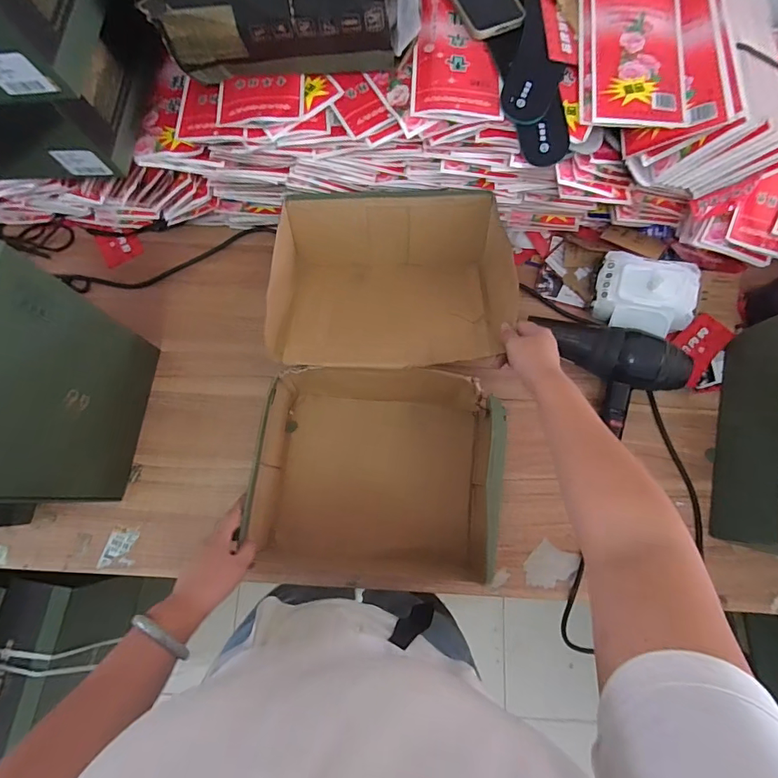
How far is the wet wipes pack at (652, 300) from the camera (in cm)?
68.3
